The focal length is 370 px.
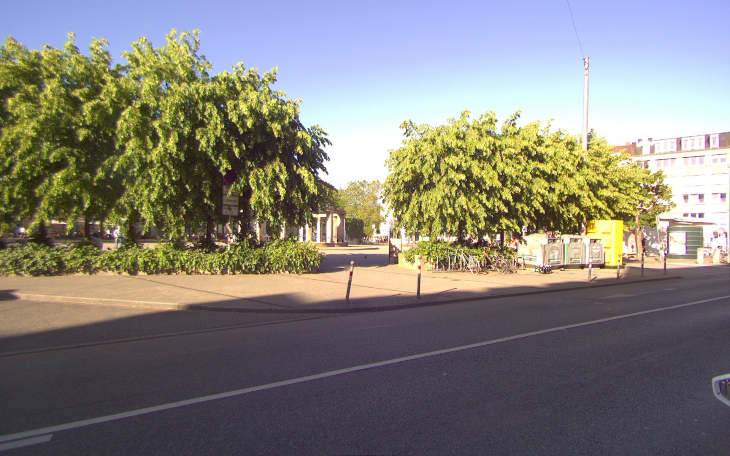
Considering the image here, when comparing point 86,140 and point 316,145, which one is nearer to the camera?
point 86,140

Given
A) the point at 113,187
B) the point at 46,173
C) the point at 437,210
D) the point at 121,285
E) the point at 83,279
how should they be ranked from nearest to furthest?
the point at 121,285 < the point at 83,279 < the point at 46,173 < the point at 113,187 < the point at 437,210

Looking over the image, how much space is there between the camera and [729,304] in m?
8.43

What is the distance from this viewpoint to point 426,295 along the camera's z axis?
9.62 m

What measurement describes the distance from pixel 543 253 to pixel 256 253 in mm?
12479

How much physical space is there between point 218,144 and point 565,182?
1551 centimetres

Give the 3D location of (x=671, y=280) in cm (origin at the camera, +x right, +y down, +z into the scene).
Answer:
(1129, 177, 1391)

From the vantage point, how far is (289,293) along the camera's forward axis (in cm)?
946

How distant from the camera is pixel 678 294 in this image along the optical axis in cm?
1011

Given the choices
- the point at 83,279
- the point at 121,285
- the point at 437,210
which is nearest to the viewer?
the point at 121,285

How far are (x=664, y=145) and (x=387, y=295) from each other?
265 feet

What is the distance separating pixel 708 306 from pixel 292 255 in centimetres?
1173

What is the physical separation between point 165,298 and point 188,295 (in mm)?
482

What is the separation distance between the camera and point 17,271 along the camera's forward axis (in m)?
11.9

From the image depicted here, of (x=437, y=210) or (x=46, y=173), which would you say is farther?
(x=437, y=210)

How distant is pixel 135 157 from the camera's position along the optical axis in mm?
11522

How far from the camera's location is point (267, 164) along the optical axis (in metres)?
13.2

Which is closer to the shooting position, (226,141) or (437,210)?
(226,141)

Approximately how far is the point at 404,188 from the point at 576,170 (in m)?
9.57

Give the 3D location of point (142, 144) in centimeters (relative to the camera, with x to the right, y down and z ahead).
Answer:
(-723, -265, 1199)

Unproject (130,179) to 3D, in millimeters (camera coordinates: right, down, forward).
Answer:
(-7807, -1631, 12346)

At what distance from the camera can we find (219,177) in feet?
43.5

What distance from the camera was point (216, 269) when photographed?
13536mm
